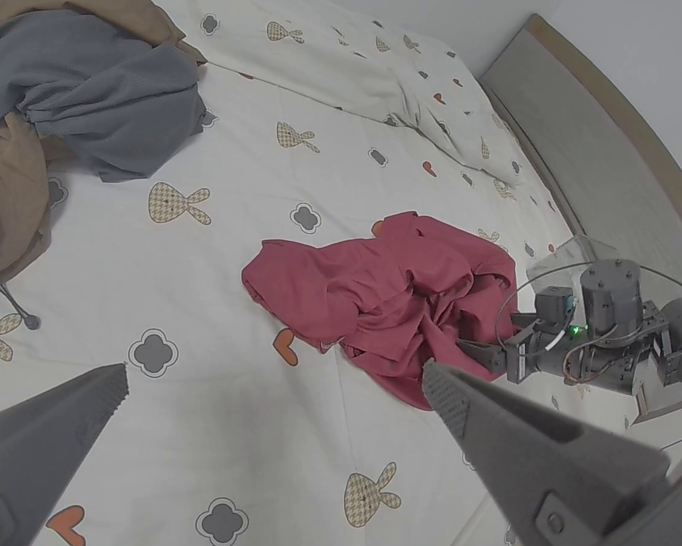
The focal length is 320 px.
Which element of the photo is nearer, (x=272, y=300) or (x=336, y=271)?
(x=272, y=300)

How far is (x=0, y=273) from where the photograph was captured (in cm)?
20.1

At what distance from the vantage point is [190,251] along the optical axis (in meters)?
0.338

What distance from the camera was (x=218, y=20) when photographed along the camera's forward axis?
0.486 meters

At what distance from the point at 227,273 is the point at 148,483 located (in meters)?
0.232

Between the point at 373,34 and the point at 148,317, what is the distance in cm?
94.1

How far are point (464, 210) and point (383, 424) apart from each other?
48.4cm

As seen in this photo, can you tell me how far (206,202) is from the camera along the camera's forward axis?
14.68 inches

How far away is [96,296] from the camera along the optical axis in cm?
26.2

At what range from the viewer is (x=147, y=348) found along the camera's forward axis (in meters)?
0.275

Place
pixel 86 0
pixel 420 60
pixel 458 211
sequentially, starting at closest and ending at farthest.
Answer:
pixel 86 0, pixel 458 211, pixel 420 60

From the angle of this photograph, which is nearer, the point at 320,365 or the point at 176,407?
the point at 176,407

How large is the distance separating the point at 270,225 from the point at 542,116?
48.77 inches

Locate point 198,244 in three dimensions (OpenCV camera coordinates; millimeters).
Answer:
(-166, -31, 346)

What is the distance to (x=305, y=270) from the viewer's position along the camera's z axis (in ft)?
1.124

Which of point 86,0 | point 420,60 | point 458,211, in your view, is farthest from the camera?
point 420,60

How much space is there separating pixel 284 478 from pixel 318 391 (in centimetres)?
10.0

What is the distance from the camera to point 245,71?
1.730 feet

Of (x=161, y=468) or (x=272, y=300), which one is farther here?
(x=272, y=300)

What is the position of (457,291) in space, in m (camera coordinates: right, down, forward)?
(0.154, 0.027, 0.423)

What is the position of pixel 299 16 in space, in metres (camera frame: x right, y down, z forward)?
(-0.082, -0.668, 0.660)

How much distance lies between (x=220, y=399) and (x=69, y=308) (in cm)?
17.8

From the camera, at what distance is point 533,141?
3.700ft
